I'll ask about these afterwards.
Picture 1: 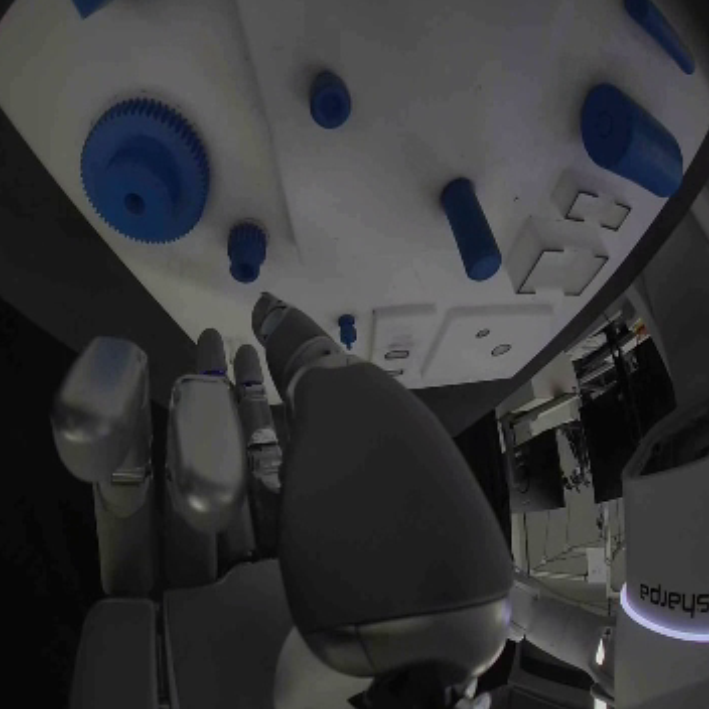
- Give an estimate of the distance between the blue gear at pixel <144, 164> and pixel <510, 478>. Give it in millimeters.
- 1742 millimeters
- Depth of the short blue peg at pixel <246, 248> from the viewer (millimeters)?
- 130 millimeters
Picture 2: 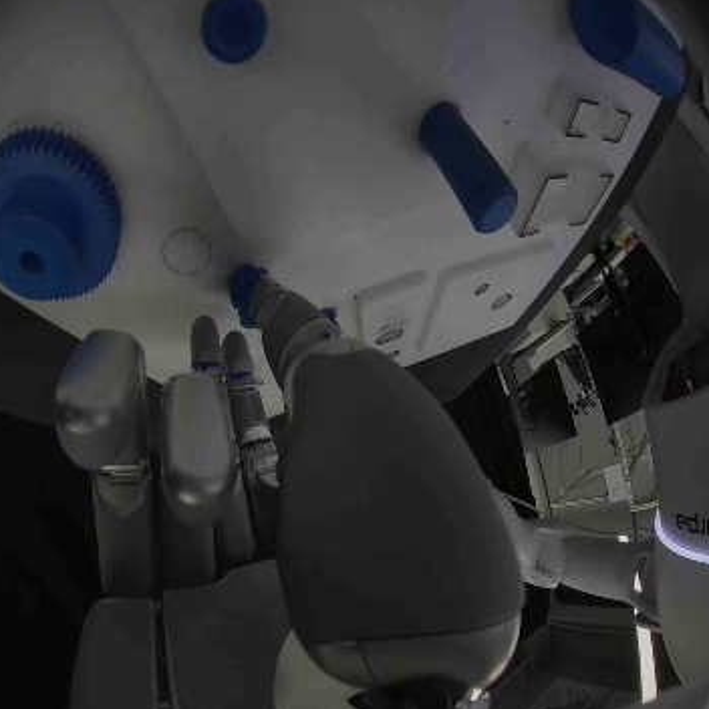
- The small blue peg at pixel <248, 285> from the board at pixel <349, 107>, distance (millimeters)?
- 79 millimeters
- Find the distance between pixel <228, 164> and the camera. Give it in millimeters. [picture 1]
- 106 millimeters
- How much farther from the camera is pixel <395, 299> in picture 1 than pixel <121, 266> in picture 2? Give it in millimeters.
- 121 millimeters
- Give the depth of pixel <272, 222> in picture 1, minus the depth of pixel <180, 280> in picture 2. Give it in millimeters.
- 25 millimeters
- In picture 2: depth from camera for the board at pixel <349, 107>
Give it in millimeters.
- 73 millimeters
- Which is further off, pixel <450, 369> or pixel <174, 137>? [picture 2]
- pixel <450, 369>
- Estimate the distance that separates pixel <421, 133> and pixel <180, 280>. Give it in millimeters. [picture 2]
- 118 millimeters
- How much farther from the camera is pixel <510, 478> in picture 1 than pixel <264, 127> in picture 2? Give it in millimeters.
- 1304 millimeters
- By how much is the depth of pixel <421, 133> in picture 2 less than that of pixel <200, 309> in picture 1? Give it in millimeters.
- 95 millimeters
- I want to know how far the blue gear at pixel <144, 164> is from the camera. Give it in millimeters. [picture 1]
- 76 millimeters
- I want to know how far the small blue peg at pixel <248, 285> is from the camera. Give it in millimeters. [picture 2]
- 122 millimeters
